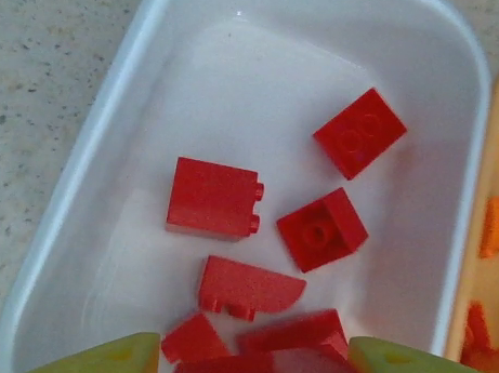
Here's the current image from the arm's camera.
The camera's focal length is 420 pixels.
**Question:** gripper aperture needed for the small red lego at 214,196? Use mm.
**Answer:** about 39 millimetres

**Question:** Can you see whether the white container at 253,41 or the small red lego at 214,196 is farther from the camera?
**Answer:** the white container

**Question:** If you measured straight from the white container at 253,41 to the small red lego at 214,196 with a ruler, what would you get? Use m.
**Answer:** about 0.103 metres

